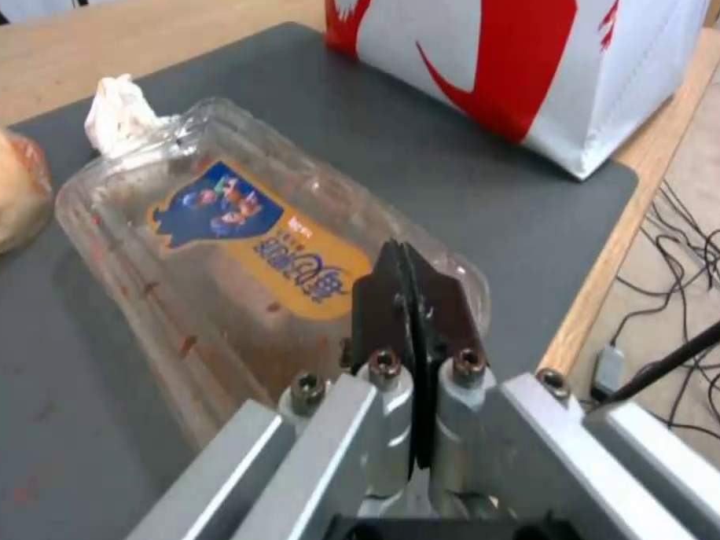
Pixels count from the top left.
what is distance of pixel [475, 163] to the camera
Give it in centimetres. roughly 26.9 centimetres
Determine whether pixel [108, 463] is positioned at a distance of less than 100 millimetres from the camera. no
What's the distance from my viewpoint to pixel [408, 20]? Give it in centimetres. roughly 27.9 centimetres
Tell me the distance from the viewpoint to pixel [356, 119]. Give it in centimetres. roughly 31.3 centimetres
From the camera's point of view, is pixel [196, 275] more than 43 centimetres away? no
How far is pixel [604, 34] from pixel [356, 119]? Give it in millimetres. roughly 174 millimetres
